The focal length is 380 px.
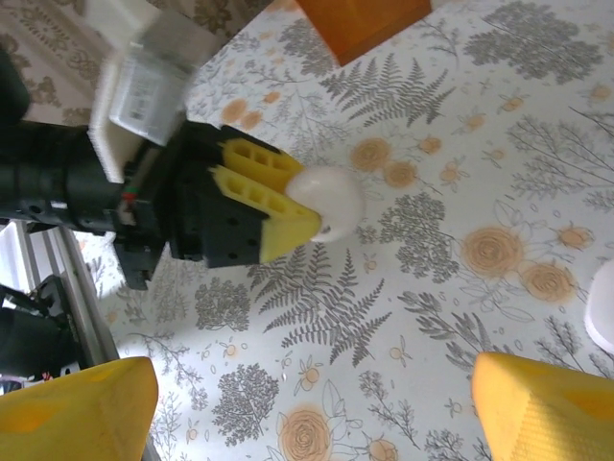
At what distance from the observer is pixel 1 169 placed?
7.35 inches

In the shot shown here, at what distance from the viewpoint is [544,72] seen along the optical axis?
33.2 cm

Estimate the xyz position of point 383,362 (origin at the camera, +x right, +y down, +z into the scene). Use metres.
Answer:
(0.054, 0.097, 0.275)

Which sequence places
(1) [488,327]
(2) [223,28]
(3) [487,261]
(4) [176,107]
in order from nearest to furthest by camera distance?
(4) [176,107] < (1) [488,327] < (3) [487,261] < (2) [223,28]

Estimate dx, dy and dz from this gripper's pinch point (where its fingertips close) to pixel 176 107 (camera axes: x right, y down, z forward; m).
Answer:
(-0.054, -0.084, 0.053)

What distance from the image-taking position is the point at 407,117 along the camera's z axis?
371 mm

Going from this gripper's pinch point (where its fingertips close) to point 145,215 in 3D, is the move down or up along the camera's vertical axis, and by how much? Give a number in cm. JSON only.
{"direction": "up", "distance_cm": 4.2}

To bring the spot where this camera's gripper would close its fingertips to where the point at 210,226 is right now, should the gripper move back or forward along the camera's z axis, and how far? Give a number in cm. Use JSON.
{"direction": "forward", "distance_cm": 10.1}

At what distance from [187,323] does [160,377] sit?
2.12 inches

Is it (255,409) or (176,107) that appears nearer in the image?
(176,107)

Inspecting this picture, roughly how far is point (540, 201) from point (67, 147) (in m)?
0.314

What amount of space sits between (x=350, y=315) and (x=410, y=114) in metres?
0.207

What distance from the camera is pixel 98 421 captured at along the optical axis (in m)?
0.070

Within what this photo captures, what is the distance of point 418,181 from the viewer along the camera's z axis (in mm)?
332

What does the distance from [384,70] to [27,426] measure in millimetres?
429

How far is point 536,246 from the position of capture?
26.9 cm

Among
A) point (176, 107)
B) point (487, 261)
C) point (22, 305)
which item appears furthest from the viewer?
point (22, 305)

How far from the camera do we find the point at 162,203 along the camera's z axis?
18.0cm

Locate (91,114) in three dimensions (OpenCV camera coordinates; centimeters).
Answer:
(-35.2, -18.6, 59.9)

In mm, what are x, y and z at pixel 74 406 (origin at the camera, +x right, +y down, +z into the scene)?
(-43, 32, 67)

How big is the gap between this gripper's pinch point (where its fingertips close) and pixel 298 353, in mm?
220

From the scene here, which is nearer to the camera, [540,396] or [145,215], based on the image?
[540,396]

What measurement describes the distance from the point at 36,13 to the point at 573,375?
67.2 centimetres

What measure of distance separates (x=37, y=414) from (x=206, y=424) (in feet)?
0.883

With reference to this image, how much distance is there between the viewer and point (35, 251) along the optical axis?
0.529 meters

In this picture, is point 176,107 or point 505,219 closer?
point 176,107

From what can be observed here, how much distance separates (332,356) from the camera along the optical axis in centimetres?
29.1
